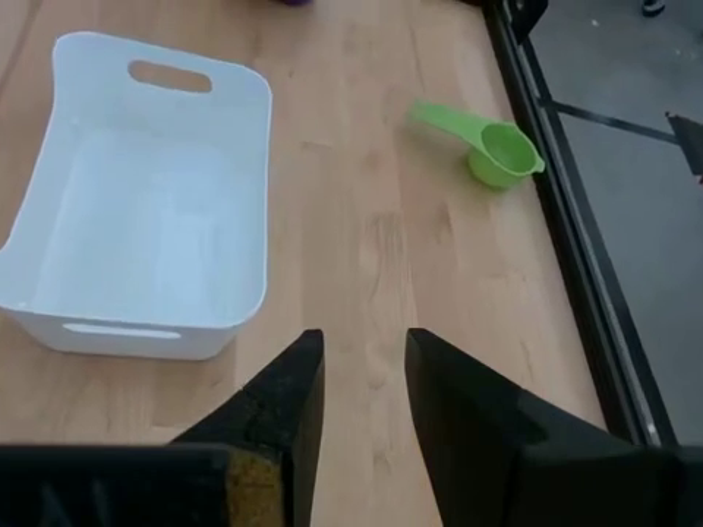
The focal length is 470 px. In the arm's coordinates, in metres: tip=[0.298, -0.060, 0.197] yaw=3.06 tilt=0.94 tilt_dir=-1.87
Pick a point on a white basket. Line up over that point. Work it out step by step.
White basket: pixel (125, 273)
Going straight down, the gripper lands at: (235, 472)
Gap right in the picture: about -0.087 m
Gap up in the picture: about 0.118 m
Picture right, in the arm's axes = (cos(yaw), sin(yaw)) = (cos(3.06), sin(3.06)) = (-0.997, 0.082)
Picture up, in the arm's axes = (-sin(yaw), cos(yaw)) = (-0.082, -0.997)
Move = gap right * picture right + gap up * picture up = -0.087 * (-0.997, 0.082) + 0.118 * (-0.082, -0.997) = (0.077, -0.125) m
Target = tip + move = (0.298, -0.060) + (0.077, -0.125) = (0.375, -0.185) m
Length of the move = sqrt(0.077^2 + (-0.125)^2) = 0.147 m
Lined up to begin with (within 0.02 m)? 0.147 >= 0.02, so no
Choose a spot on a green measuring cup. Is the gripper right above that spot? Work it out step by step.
Green measuring cup: pixel (506, 160)
Going straight down, the gripper lands at: (235, 472)
Gap right in the picture: about 0.235 m
Gap up in the picture: about 0.293 m
Picture right, in the arm's axes = (cos(yaw), sin(yaw)) = (cos(3.06), sin(3.06)) = (-0.997, 0.082)
Picture up, in the arm's axes = (-sin(yaw), cos(yaw)) = (-0.082, -0.997)
Move = gap right * picture right + gap up * picture up = 0.235 * (-0.997, 0.082) + 0.293 * (-0.082, -0.997) = (-0.258, -0.273) m
Target = tip + move = (0.298, -0.060) + (-0.258, -0.273) = (0.040, -0.333) m
Length of the move = sqrt((-0.258)^2 + (-0.273)^2) = 0.376 m
Lined up (within 0.02 m)? 0.376 >= 0.02, so no
